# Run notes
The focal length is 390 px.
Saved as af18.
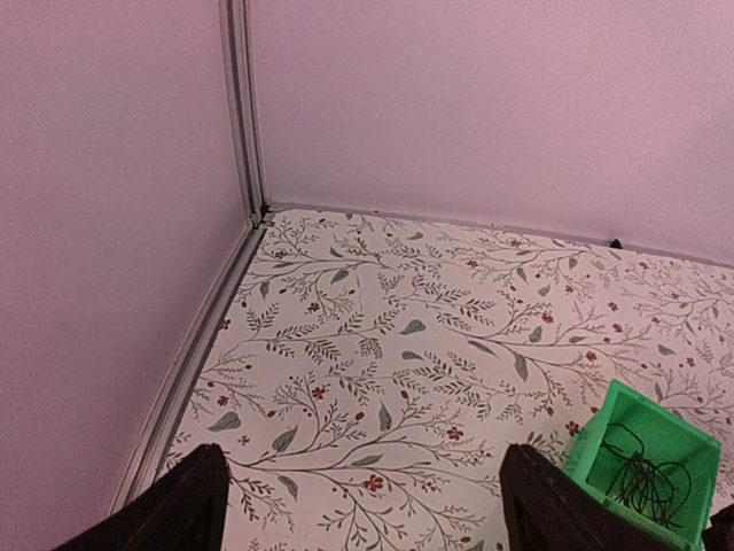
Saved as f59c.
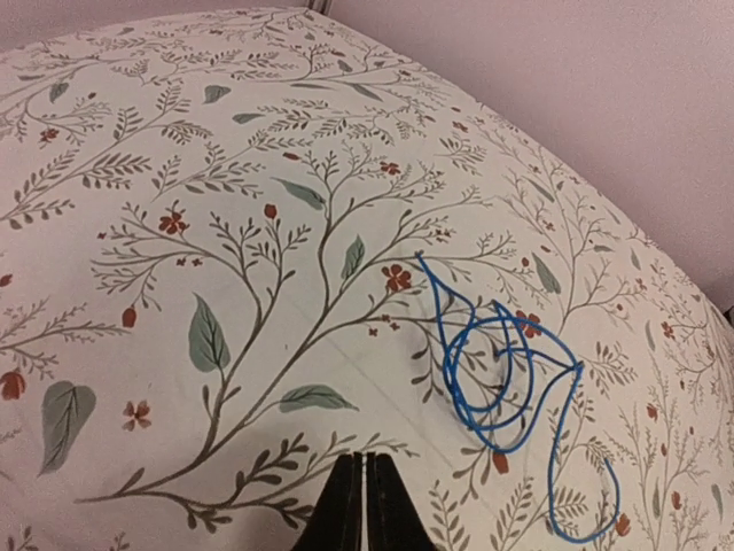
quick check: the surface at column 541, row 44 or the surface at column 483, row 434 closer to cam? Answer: the surface at column 483, row 434
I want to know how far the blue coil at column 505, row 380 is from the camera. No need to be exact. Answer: about 163 mm
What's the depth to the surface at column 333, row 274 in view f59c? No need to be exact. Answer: about 172 mm
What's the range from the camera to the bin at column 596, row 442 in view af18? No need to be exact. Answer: about 251 mm
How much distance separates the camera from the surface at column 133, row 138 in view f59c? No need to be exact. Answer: about 187 mm
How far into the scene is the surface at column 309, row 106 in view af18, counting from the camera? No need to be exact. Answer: about 519 mm
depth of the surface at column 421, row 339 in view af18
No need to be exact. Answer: about 424 mm
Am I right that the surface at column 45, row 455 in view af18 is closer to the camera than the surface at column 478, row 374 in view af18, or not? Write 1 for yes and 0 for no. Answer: 1
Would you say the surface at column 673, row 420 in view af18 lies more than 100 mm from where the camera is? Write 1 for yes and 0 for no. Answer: 1
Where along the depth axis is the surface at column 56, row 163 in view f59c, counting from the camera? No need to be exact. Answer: about 157 mm
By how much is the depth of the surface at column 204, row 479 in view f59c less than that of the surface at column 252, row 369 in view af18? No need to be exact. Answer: 286 mm
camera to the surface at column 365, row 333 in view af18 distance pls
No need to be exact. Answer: about 429 mm
